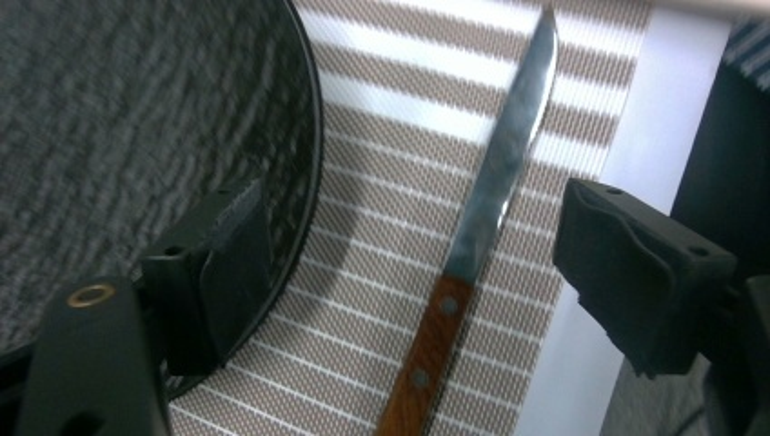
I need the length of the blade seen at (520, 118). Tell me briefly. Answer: The actual length of the blade seen at (520, 118) is close to 10.1 cm.
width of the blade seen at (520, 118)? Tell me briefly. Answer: A grasp on the blade seen at (520, 118) requires a jaw opening of about 1.3 cm.
